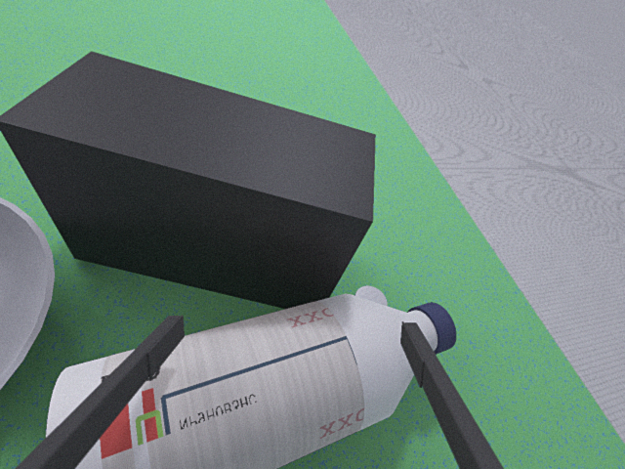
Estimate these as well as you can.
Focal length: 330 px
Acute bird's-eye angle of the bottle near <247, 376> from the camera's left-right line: 22 deg
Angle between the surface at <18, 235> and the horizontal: 51 deg
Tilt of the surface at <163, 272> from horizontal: 90 deg
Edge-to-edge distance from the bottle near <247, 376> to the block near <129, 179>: 0.2 inches
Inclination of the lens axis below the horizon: 50 deg
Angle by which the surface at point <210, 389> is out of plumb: 87 deg
